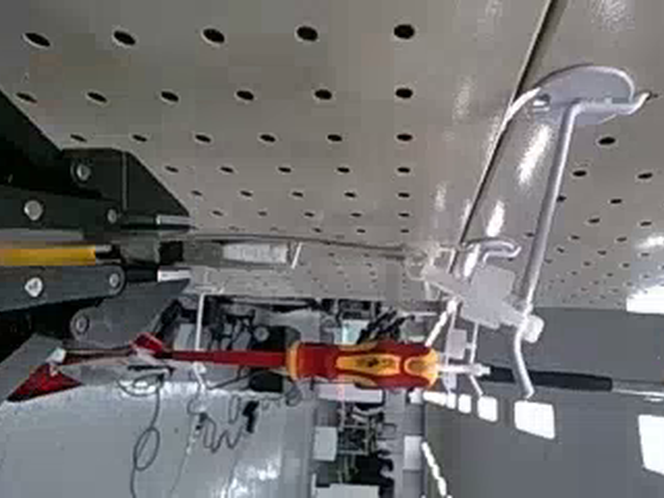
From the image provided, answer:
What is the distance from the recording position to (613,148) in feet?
0.584

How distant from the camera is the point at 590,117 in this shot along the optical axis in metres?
0.156

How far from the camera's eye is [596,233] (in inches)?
10.76

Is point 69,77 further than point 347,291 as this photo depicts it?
No

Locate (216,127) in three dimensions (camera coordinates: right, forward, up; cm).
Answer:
(-4.8, 19.3, 5.1)

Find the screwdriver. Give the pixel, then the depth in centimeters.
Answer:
(366, 364), 29.9 centimeters

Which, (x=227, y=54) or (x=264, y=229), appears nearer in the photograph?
(x=227, y=54)

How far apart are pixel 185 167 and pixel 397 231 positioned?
0.139 metres

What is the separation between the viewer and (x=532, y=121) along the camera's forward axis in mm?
168

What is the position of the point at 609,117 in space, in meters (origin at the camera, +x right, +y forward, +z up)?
(0.100, 0.153, 0.048)

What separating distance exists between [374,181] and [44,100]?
0.145 meters

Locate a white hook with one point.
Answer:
(555, 175)

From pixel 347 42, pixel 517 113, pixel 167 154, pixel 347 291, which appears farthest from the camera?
pixel 347 291

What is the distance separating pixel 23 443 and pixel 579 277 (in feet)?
3.398

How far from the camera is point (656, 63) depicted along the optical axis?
13.1 centimetres

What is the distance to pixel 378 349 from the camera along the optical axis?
30.4 centimetres

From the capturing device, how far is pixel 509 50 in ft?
0.442

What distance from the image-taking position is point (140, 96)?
0.177 meters
